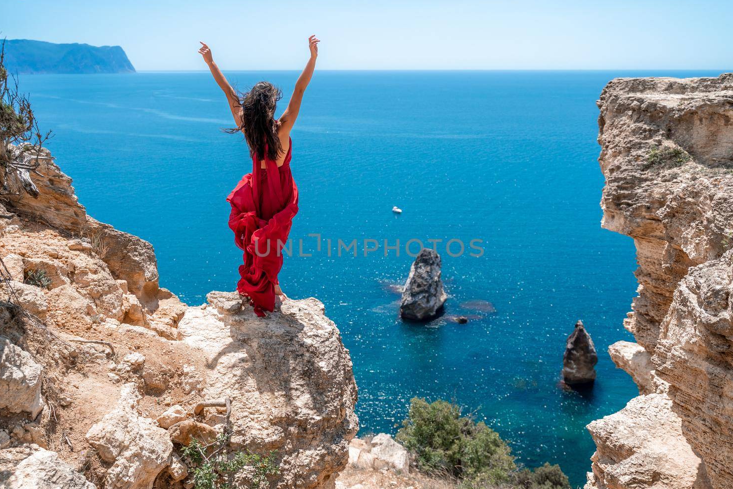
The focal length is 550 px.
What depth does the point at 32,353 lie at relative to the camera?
18.9 feet

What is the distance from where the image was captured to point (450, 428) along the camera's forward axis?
73.0 feet

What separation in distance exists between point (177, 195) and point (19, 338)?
66852 millimetres

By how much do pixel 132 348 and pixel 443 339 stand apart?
3415cm

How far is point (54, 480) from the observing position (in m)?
4.57

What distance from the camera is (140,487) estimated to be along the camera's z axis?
5699mm

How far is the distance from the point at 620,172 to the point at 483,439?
44.0 ft

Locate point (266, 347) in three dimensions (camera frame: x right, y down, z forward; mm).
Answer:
(-1324, 1361, 7285)

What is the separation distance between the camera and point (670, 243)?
11.6 meters

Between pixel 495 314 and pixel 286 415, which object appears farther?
pixel 495 314

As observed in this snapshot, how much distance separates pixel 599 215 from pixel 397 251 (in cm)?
2597

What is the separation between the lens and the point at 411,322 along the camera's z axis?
41.5 meters

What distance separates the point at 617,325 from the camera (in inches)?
1599

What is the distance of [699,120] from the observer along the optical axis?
38.7 feet

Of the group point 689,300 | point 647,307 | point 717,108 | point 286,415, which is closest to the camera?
point 286,415

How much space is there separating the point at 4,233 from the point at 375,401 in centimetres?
2754

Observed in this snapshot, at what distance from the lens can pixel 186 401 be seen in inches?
262

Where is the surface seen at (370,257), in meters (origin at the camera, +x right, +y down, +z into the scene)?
(0.36, 1.30, 53.18)

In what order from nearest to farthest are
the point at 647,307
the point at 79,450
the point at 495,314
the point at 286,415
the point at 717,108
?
the point at 79,450
the point at 286,415
the point at 717,108
the point at 647,307
the point at 495,314

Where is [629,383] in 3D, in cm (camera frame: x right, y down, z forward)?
(1660, 878, 3470)

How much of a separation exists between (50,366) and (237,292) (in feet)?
9.45

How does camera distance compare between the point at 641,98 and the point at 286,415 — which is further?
the point at 641,98

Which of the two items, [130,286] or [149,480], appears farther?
[130,286]
